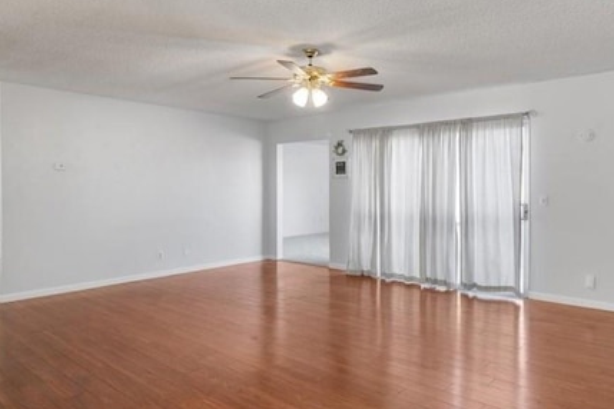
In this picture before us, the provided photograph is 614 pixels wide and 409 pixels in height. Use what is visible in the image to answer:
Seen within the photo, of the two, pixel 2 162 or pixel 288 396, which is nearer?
pixel 288 396

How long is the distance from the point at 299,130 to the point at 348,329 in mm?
4240

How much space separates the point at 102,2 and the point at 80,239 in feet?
12.3

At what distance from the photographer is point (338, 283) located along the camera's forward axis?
5.94 m

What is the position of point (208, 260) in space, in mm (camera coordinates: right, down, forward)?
(-1576, 917, 7287)

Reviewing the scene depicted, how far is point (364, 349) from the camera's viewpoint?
3.52 metres

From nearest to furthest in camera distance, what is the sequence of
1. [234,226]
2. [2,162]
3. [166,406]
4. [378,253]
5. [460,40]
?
[166,406]
[460,40]
[2,162]
[378,253]
[234,226]

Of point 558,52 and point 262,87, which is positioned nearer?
point 558,52

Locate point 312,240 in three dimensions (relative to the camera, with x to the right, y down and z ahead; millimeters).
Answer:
(165, 857, 10354)

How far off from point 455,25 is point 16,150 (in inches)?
198

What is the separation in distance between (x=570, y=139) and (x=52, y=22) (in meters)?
4.97

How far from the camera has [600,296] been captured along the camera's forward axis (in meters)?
4.45

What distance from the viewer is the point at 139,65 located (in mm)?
4518

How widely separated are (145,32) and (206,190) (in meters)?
3.90

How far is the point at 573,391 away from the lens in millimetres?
2697

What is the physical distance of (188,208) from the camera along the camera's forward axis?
277 inches

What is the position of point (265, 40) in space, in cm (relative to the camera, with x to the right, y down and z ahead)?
(-33, -136, 368)

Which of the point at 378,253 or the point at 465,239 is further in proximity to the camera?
the point at 378,253

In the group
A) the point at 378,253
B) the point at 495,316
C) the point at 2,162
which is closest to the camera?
the point at 495,316

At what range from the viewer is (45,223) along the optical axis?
5640mm

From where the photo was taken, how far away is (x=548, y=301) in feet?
15.6

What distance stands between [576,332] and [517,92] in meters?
2.76

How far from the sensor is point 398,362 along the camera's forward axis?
3.24 metres
